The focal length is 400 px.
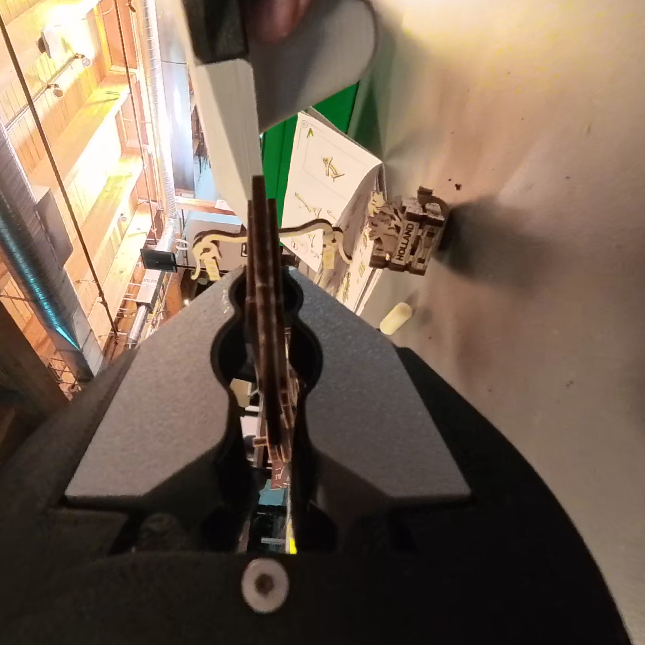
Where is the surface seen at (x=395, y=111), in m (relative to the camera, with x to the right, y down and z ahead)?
(0.050, -0.154, 0.298)

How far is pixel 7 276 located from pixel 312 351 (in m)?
4.376

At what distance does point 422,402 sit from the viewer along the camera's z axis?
0.085 meters

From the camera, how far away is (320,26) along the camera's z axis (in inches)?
4.58

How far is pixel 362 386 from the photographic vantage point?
0.286ft

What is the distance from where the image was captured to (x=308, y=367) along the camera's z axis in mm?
104

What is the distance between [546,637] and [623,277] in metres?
0.079

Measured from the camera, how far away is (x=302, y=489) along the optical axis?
80 millimetres

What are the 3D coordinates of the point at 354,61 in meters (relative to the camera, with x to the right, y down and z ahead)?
(0.009, -0.081, 0.125)

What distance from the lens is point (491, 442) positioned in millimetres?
79

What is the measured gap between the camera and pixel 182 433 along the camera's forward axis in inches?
2.83

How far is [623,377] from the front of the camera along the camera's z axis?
3.88 inches

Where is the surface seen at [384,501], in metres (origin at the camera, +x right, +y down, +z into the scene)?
(0.009, 0.028, 0.067)

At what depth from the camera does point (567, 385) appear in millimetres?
114

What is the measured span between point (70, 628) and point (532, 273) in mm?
136
